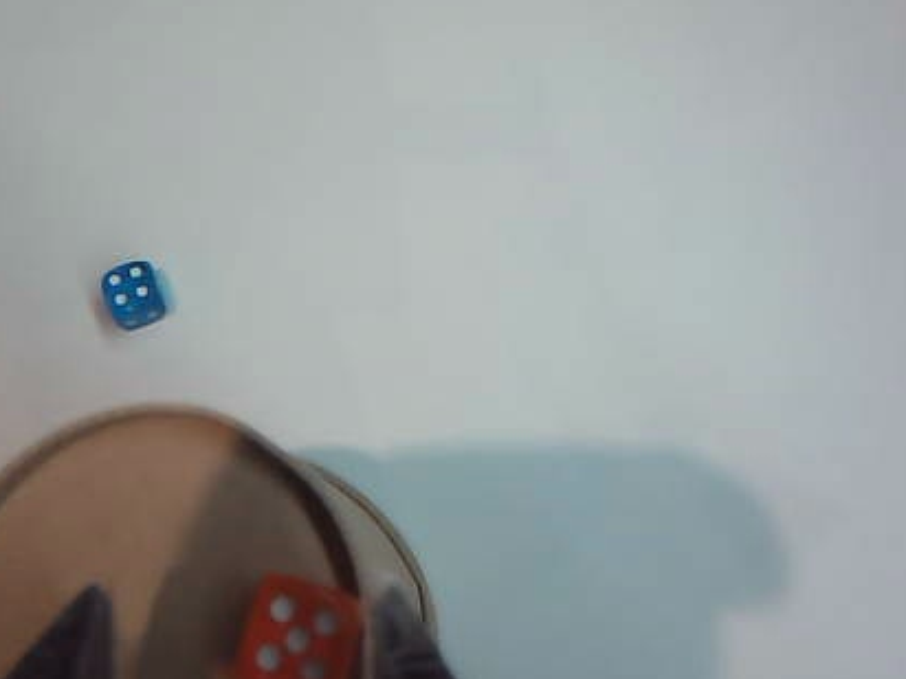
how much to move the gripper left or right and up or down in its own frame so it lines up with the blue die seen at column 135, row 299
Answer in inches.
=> Move 1.5 inches left and 2.0 inches down.
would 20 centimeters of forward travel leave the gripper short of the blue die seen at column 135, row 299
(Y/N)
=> N
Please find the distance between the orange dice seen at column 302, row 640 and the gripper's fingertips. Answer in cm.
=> 2.2 centimeters.
